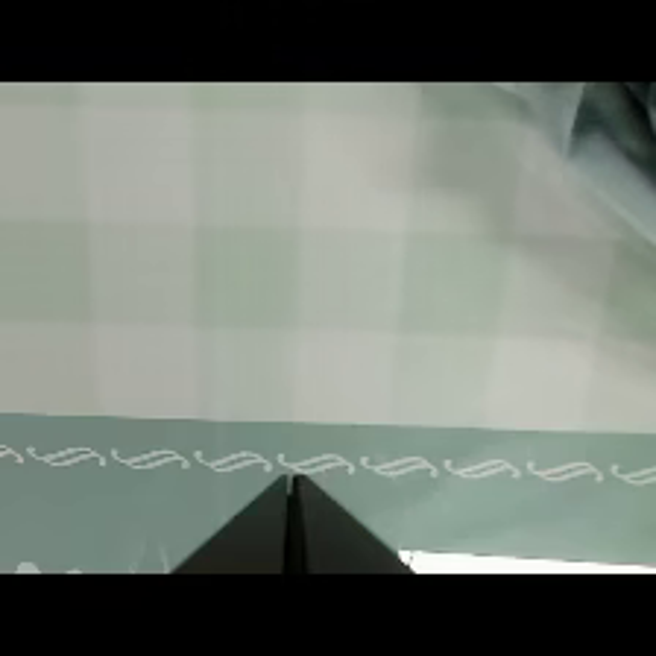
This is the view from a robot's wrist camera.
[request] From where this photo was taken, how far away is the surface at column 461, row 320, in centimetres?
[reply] Looks like 27.1 cm.
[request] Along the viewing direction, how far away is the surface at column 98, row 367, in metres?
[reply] The surface at column 98, row 367 sits about 0.279 m away.
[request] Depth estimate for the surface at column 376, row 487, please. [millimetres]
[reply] Approximately 295 mm.
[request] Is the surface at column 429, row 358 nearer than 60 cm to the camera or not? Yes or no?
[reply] Yes
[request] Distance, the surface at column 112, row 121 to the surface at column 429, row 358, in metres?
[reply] About 0.153 m.
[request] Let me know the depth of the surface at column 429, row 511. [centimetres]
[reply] About 29.9 cm.
